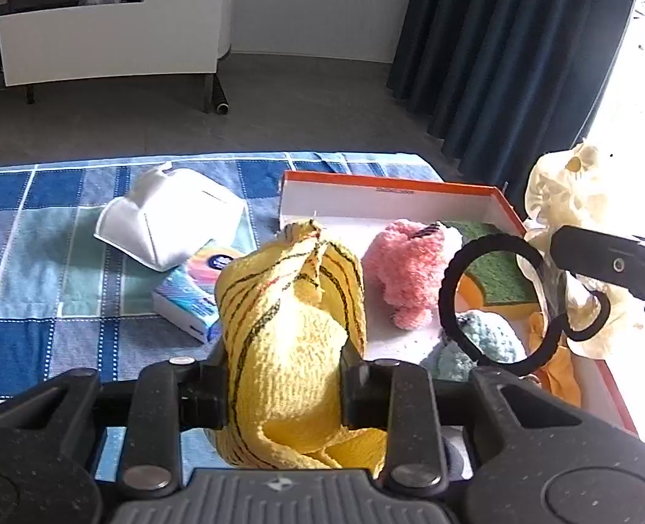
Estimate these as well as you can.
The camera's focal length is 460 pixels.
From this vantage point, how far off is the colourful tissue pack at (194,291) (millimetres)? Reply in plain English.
The range from the camera to the colourful tissue pack at (194,291) is 313 millimetres.
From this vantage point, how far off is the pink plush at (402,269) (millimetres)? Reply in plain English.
The range from the camera to the pink plush at (402,269) is 328 millimetres.
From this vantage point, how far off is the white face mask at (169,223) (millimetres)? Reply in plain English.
The range from the camera to the white face mask at (169,223) is 348 millimetres.
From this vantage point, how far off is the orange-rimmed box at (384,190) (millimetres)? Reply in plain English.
The range from the camera to the orange-rimmed box at (384,190) is 431 millimetres.
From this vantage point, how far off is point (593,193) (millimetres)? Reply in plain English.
The range from the camera to point (593,193) is 175 millimetres.
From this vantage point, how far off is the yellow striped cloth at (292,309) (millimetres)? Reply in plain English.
The range from the camera to the yellow striped cloth at (292,309) is 118 millimetres.
